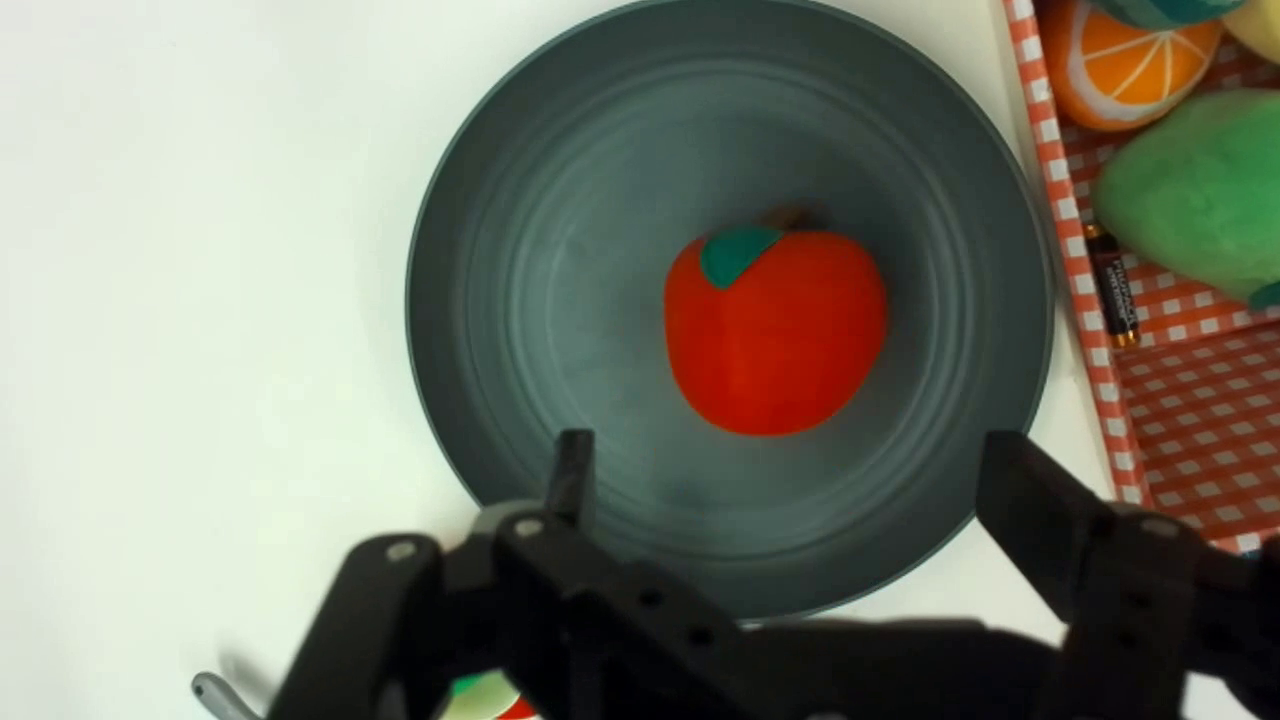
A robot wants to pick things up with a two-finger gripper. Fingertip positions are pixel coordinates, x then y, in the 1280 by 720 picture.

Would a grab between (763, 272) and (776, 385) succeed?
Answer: No

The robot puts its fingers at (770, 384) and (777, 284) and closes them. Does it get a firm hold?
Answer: No

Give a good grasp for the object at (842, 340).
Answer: [[656, 315], [905, 344]]

